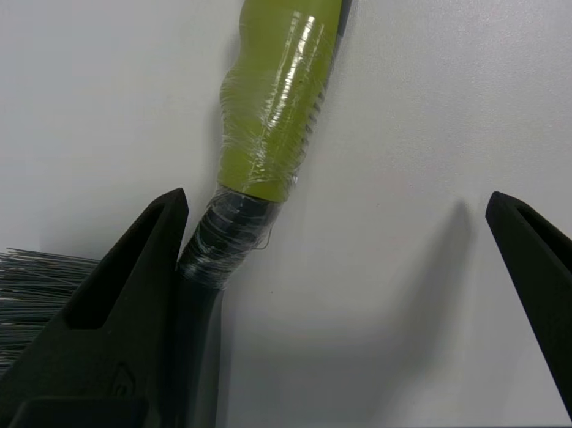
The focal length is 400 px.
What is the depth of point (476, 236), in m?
0.14
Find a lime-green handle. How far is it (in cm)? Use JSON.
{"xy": [275, 77], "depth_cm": 10.5}
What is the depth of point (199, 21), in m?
0.13
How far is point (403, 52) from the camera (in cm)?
13.2
